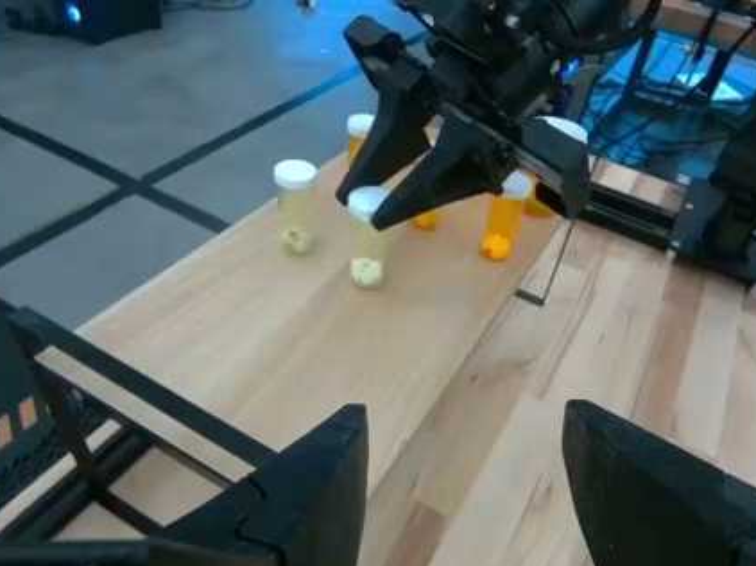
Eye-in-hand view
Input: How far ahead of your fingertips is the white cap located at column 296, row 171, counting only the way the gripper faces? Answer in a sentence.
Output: Projected onto the approach axis, the distance from the fingertips to the white cap located at column 296, row 171 comes to 284 millimetres.
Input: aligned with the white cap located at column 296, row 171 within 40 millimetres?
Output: no
